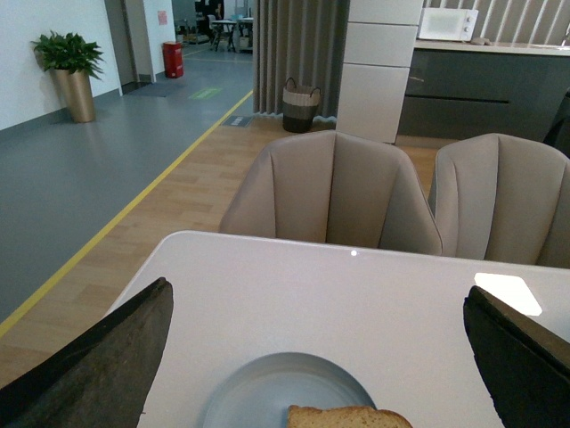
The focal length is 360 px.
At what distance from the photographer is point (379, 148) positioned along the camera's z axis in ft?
2.59

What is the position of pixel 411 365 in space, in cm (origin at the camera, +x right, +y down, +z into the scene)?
(17.9, 20.5, 49.7)

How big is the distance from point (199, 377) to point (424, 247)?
20.96 inches

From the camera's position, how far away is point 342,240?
87.4 centimetres

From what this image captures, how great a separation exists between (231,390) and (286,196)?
1.533 ft

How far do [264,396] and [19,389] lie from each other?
43.2 cm

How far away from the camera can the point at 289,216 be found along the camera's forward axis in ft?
2.78

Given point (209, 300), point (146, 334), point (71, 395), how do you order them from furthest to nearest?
point (209, 300)
point (146, 334)
point (71, 395)

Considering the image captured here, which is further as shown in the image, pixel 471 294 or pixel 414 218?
pixel 414 218

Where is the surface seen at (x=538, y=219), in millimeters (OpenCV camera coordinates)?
(591, 1, 821)

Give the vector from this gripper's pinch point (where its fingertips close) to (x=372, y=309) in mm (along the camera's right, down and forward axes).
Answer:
(139, 131, 497)

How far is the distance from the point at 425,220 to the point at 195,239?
501 mm

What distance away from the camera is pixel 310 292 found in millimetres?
637

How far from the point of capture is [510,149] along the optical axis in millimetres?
818

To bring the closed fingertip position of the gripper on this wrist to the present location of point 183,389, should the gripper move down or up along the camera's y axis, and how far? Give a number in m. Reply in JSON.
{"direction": "down", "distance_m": 0.199}

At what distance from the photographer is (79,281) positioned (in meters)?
1.68

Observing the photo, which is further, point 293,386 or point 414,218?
point 414,218

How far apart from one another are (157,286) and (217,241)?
0.69 metres

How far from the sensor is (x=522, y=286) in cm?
66.6

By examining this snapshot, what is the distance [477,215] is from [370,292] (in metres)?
0.38

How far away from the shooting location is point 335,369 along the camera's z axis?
466mm

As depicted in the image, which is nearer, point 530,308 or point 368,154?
point 530,308

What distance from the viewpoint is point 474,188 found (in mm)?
818

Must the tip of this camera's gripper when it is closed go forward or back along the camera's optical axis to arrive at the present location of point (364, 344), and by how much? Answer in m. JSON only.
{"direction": "forward", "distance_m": 0.427}

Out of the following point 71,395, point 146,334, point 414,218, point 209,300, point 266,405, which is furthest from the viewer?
point 414,218

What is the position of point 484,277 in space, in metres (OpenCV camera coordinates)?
(0.386, 0.113, 0.684)

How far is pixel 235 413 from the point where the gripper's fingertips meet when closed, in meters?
0.40
